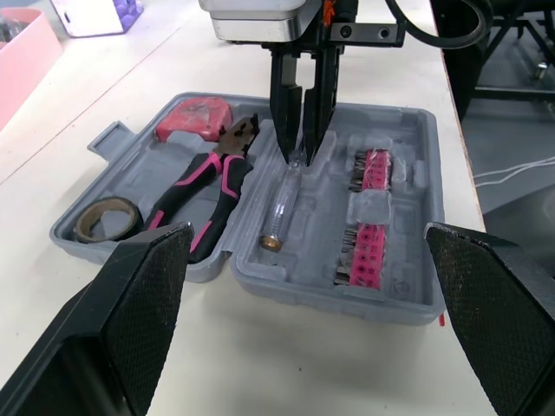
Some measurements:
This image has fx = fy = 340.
Is the tape roll narrow enough for the robot's fingers, which open to 5.7 cm? Answer yes or no. Yes.
Across the image, toward the grey tool case at (296, 275), which way does the tape roll need to go? Left or right? Right.
